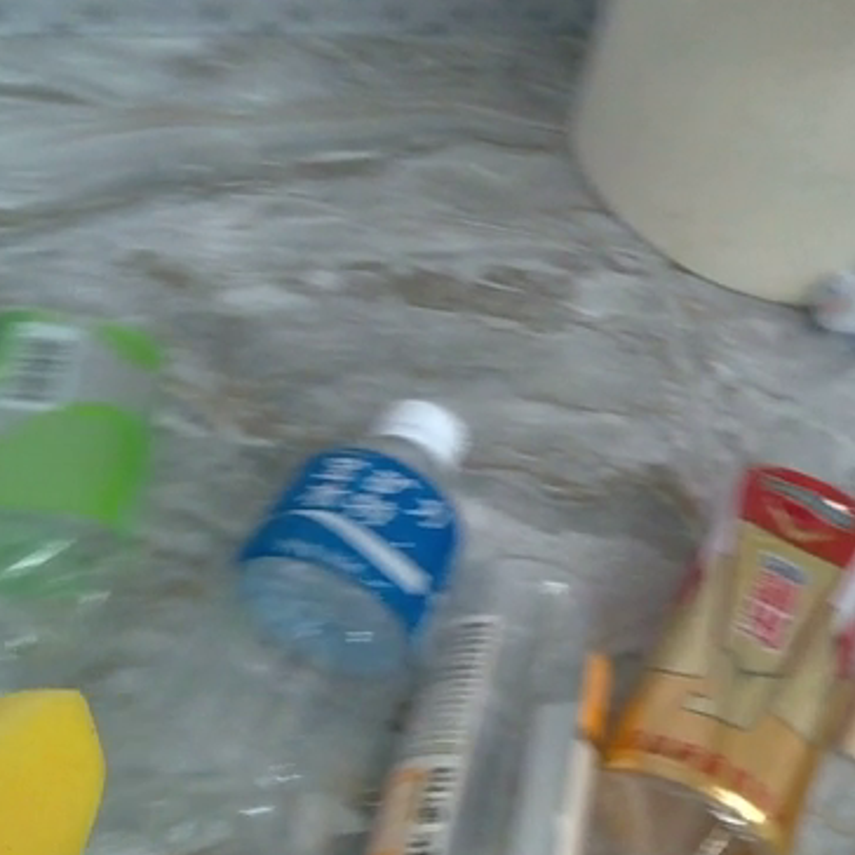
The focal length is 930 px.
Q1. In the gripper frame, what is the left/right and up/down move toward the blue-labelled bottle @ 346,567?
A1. left: 5.9 centimeters / down: 8.6 centimeters

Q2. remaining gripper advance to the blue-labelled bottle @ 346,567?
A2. approx. 14.9 centimeters

